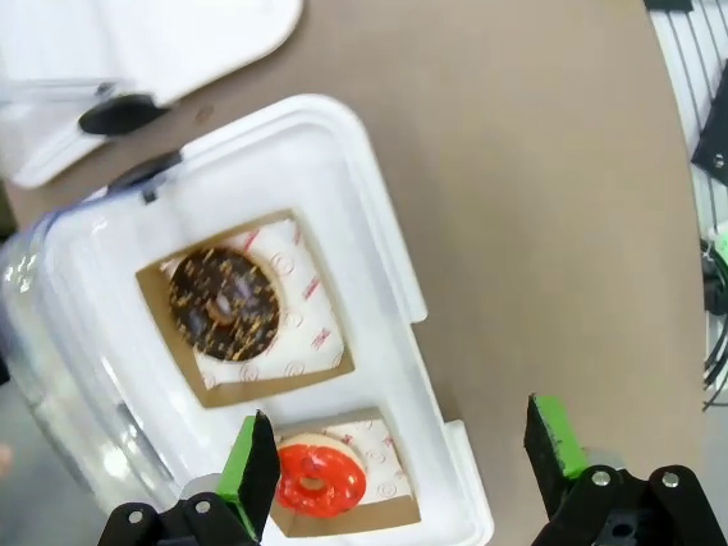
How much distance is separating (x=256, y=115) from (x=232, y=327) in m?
0.157

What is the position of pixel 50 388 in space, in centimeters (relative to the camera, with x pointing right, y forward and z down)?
(-28.5, 34.4, 10.4)

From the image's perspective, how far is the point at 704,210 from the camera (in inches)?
17.66

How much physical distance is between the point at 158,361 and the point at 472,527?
1.142 feet

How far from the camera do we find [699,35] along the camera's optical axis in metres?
0.387

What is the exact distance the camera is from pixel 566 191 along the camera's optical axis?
32.6cm

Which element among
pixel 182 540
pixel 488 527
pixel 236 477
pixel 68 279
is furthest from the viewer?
pixel 488 527

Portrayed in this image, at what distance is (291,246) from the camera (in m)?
0.347

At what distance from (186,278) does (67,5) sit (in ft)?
0.896

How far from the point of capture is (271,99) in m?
0.321

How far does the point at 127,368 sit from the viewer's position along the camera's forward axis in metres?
0.392

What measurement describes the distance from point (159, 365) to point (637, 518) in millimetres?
399

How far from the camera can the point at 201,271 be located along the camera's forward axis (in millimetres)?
332

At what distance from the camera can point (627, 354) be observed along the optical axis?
0.362 m

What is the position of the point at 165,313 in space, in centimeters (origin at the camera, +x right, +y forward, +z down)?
(-16.0, 34.9, 3.3)

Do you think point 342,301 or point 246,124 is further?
point 342,301

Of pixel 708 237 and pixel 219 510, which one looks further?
pixel 708 237

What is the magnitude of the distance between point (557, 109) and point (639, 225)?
0.116m

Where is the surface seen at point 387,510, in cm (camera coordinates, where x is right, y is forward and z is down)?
(2.3, 40.7, 23.0)

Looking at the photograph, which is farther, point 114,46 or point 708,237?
point 708,237

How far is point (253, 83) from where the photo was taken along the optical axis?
0.318 meters

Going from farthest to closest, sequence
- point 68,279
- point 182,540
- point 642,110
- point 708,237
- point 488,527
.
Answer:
point 708,237, point 488,527, point 68,279, point 642,110, point 182,540

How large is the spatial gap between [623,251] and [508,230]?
0.102m
